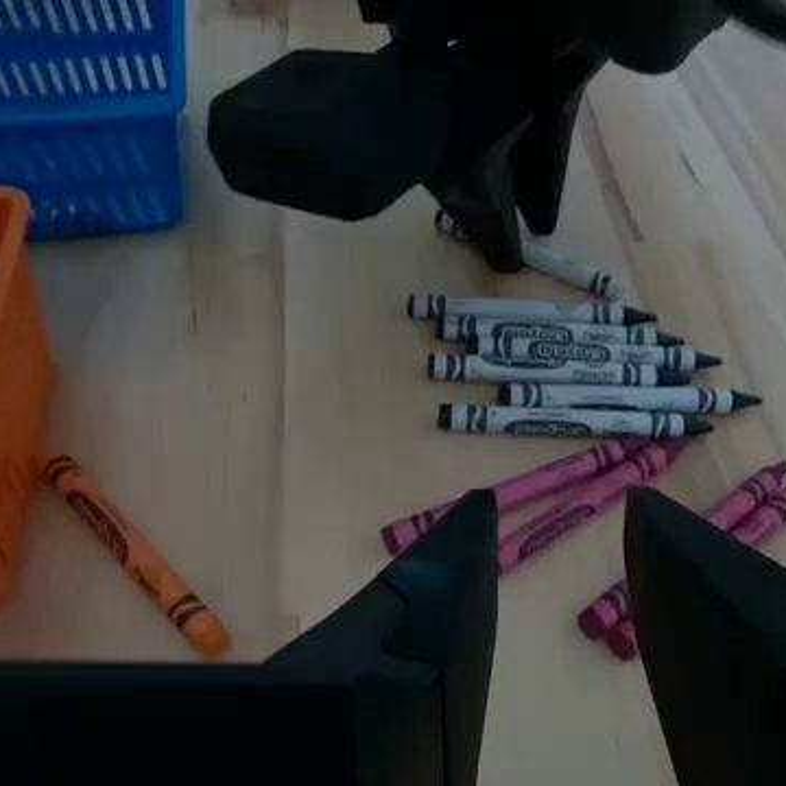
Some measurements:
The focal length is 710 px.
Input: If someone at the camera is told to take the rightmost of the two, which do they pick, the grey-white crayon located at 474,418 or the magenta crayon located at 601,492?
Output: the magenta crayon
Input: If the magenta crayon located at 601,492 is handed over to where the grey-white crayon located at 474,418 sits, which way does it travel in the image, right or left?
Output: left
